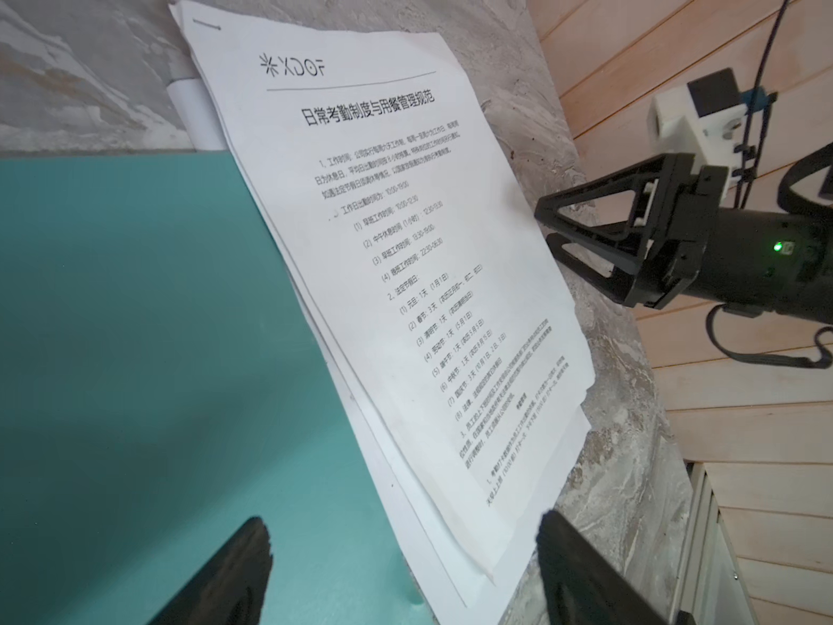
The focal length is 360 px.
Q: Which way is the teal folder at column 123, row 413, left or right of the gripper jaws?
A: From what I can see, left.
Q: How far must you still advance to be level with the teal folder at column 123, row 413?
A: The teal folder at column 123, row 413 is 32 mm ahead.
